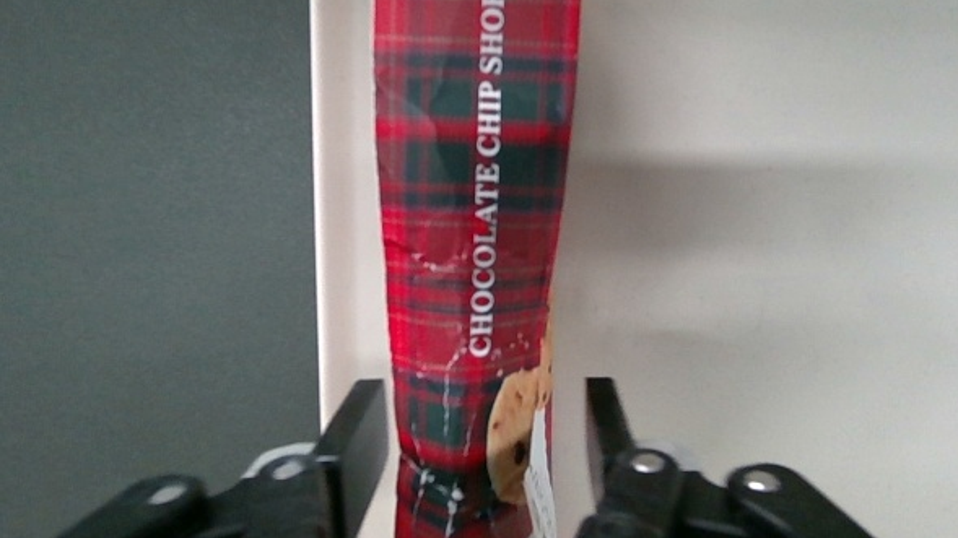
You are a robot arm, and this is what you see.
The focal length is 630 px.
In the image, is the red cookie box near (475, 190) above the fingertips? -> yes
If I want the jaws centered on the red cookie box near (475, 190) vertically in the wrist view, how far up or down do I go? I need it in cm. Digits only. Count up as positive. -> 5.9
